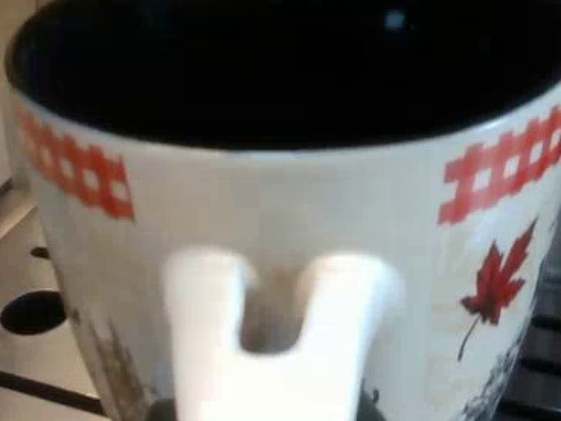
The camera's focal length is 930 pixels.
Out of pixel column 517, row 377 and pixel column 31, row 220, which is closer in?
Of pixel column 517, row 377 and pixel column 31, row 220, the shallower in depth is pixel column 517, row 377.

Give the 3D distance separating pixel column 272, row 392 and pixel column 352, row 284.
The real-world distance between pixel column 272, row 392 and pixel column 352, row 284 is approximately 2.0 cm.

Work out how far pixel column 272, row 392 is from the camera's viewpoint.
The estimated depth of pixel column 272, row 392 from the camera is 9.8 cm.

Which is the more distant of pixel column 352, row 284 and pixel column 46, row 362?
Between pixel column 352, row 284 and pixel column 46, row 362, the one lying at greater depth is pixel column 46, row 362.

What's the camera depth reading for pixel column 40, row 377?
As far as I can tell, pixel column 40, row 377 is 22.5 cm from the camera.

